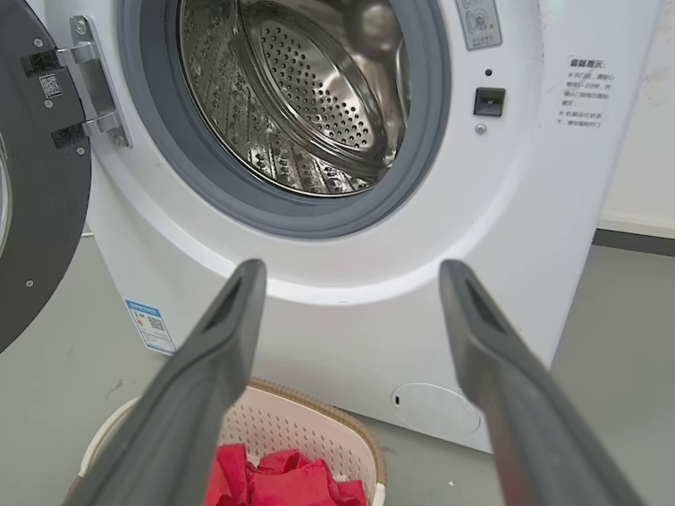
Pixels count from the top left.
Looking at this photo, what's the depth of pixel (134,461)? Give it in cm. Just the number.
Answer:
6.5
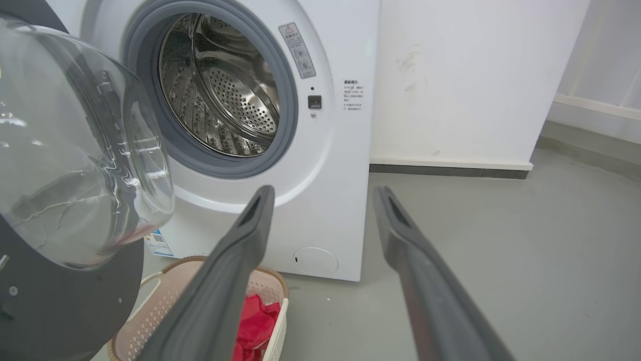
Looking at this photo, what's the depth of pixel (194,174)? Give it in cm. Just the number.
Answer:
56.3
